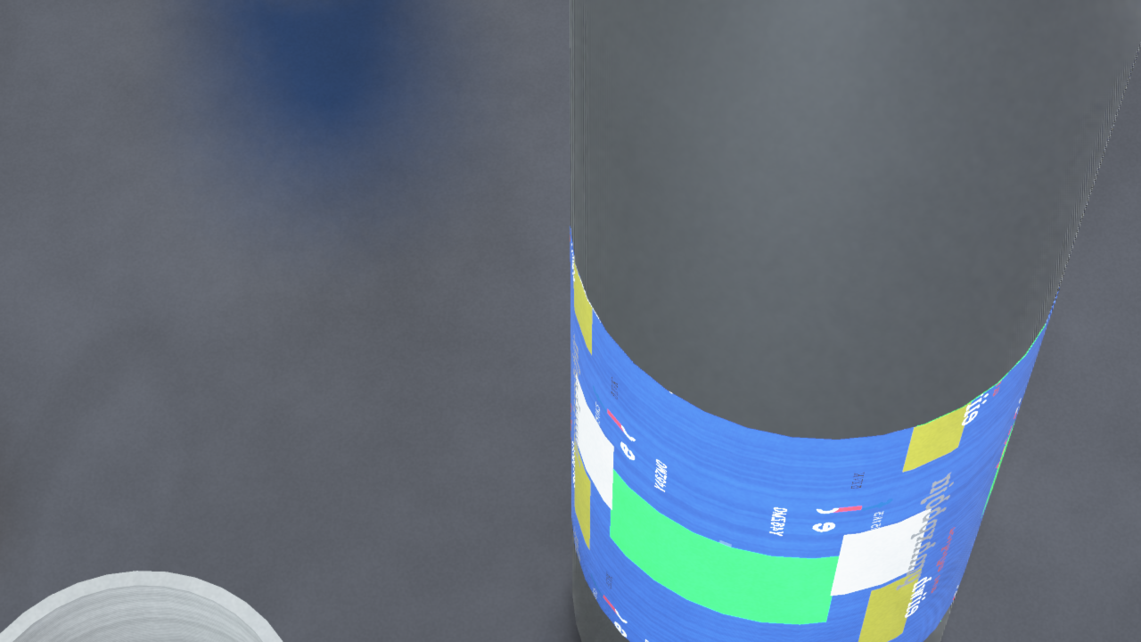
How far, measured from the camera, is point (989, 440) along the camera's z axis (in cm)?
41.3

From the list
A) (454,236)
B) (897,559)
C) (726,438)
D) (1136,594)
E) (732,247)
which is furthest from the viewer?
(454,236)

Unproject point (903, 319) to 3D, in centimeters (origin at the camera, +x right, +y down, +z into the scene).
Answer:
(5.2, 0.0, 35.3)

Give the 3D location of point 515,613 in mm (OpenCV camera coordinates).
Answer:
(-13, 69, 537)

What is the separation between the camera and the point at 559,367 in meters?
0.572

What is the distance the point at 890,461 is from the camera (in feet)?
1.294

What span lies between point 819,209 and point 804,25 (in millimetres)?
30

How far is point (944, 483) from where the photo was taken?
0.413 metres

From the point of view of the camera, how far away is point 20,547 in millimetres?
546

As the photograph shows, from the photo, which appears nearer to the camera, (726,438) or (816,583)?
(726,438)

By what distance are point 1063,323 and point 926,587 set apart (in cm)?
14.3

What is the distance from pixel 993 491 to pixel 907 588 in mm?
111

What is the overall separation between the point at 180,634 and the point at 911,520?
14.6 cm

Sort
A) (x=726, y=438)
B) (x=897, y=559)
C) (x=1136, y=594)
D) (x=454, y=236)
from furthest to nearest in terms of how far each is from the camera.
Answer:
(x=454, y=236) → (x=1136, y=594) → (x=897, y=559) → (x=726, y=438)

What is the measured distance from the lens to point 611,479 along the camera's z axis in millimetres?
439

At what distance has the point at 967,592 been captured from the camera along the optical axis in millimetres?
539

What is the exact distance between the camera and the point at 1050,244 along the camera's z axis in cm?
35.8

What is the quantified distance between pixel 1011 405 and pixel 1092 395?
0.539 feet

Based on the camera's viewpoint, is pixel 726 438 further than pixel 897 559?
No

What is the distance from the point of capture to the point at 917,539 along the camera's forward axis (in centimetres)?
43.0

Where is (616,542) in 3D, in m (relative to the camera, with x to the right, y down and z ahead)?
(0.009, 0.044, 0.458)

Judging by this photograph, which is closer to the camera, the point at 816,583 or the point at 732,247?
the point at 732,247

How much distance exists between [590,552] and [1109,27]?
196mm
